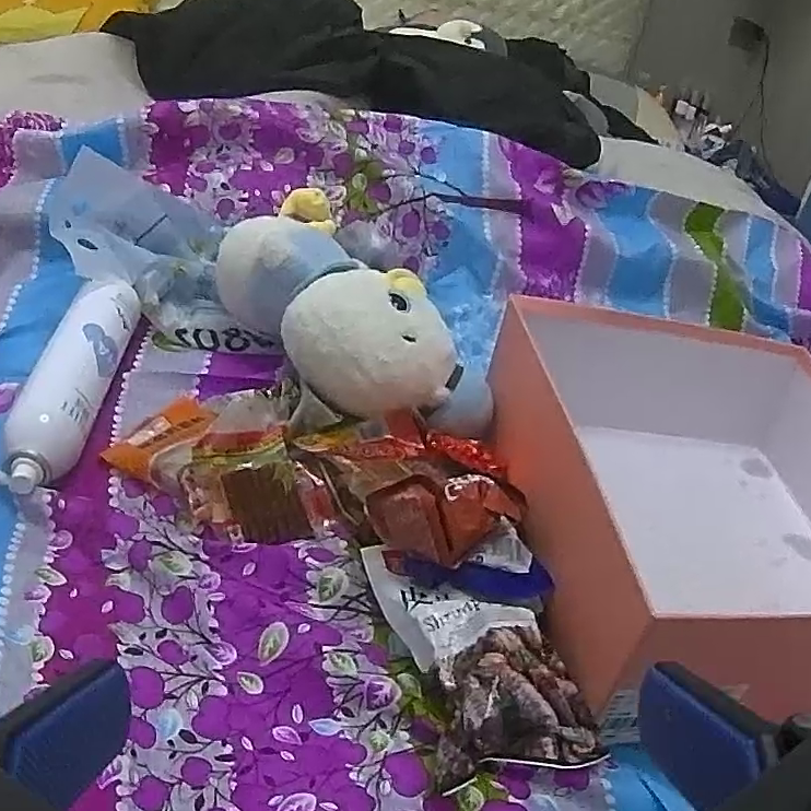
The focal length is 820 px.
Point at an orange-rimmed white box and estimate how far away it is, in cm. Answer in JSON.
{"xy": [725, 520], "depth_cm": 66.8}
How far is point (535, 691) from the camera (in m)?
0.435
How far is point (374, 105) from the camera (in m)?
1.005
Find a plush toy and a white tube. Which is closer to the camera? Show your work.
Plush toy: pixel (366, 338), depth ≈ 58.9 cm
White tube: pixel (57, 407), depth ≈ 53.2 cm
Compare the depths: 53.2 < 58.9
Closer to the camera: white tube
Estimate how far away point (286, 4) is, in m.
1.083
